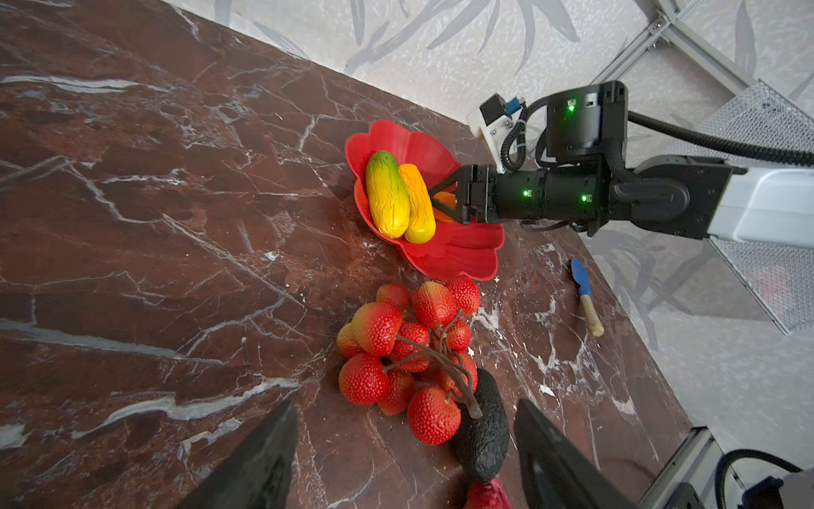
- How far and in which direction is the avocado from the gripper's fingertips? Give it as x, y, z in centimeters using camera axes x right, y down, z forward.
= [6.8, 10.0, 15.7]
